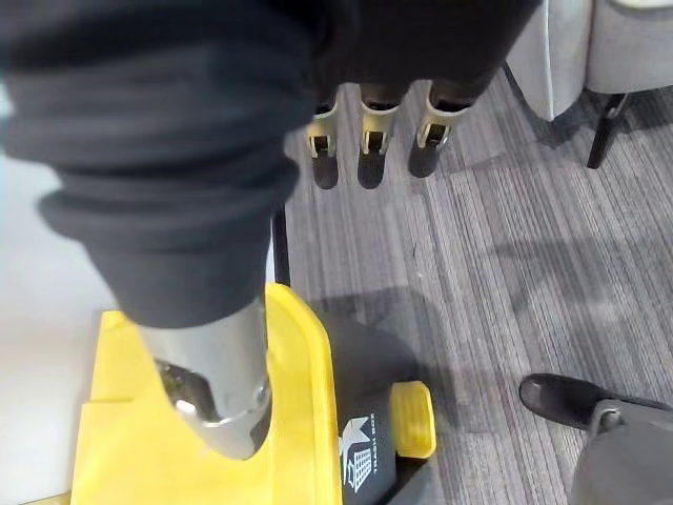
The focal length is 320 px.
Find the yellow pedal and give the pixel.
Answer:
(413,420)

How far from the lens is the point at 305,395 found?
0.234 meters

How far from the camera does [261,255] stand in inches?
2.69

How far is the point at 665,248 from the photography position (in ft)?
1.601

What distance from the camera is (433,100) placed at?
0.389 ft

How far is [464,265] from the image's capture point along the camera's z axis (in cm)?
62.0

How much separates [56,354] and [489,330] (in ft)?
2.145

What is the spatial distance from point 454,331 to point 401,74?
0.590 metres

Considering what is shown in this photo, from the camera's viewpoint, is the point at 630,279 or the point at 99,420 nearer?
the point at 99,420

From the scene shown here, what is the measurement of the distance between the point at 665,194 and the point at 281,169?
0.722 metres

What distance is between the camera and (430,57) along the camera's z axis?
0.231 feet

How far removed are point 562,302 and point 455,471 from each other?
33.8cm

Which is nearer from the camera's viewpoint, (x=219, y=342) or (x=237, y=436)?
(x=219, y=342)

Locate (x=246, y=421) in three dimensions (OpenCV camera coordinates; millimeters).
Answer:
(-23, 45, 91)

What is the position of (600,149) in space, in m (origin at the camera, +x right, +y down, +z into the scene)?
(0.446, -0.188, 0.512)

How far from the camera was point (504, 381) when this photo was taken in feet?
1.772

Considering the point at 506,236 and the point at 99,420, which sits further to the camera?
the point at 506,236

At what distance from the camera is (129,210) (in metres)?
0.051
